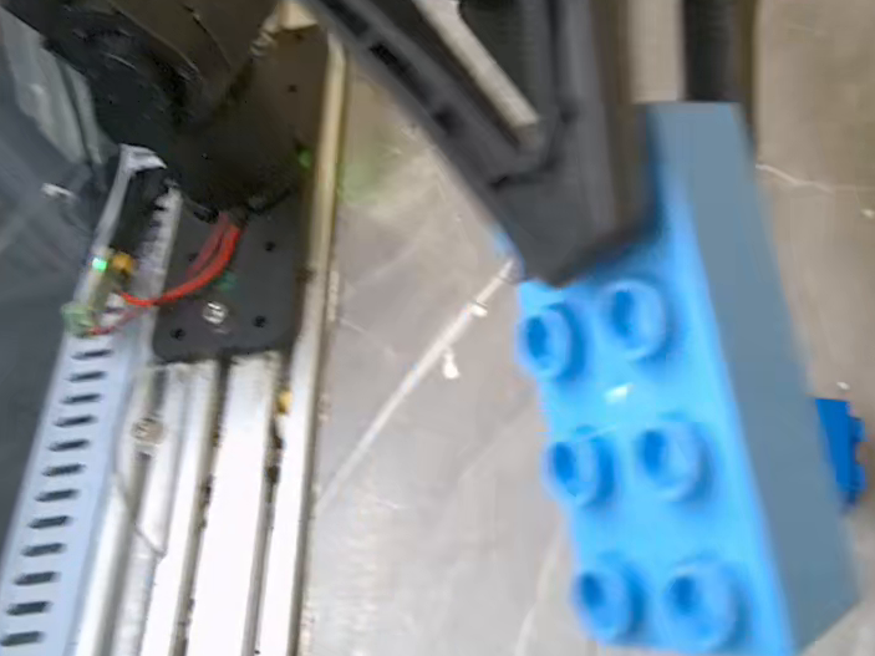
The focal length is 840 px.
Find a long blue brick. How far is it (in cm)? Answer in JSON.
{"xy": [691, 484], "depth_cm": 10.0}
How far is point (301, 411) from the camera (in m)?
0.377
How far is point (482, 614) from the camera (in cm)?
32.0
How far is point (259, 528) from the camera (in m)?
0.351
